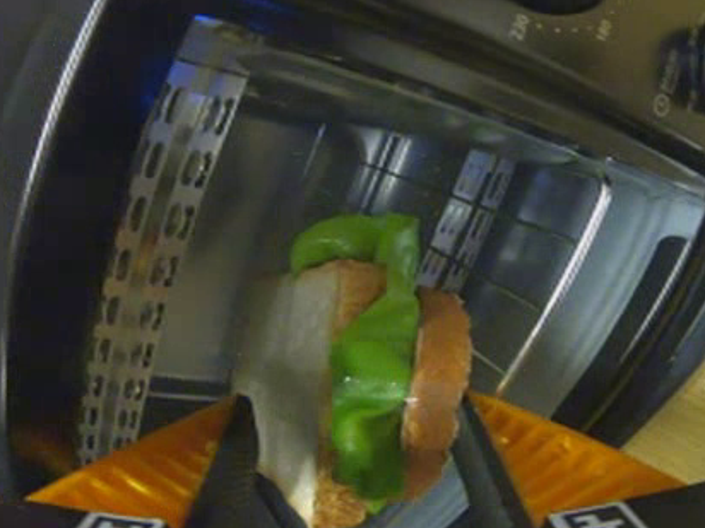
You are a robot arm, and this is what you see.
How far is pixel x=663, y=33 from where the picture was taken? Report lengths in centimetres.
11.0 cm

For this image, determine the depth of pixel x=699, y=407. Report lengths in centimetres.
16.4 cm

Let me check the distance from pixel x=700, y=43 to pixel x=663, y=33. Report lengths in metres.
0.016 m

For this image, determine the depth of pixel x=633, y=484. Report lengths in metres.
0.094 m

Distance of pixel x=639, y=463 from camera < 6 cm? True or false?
false

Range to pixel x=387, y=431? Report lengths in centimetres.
13.8 cm

